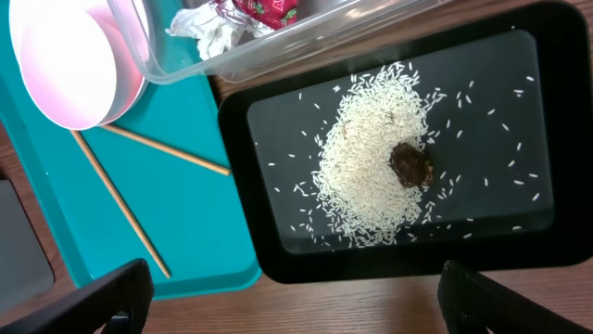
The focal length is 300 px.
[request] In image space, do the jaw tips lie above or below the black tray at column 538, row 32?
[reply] In the shot, the jaw tips are below the black tray at column 538, row 32.
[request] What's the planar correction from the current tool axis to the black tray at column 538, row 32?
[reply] Go 179 millimetres to the right and 70 millimetres up.
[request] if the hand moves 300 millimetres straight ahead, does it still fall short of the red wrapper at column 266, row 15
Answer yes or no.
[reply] no
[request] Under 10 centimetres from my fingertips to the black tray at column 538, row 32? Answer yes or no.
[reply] no
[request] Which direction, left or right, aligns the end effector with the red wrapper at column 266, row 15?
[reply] Should be left.
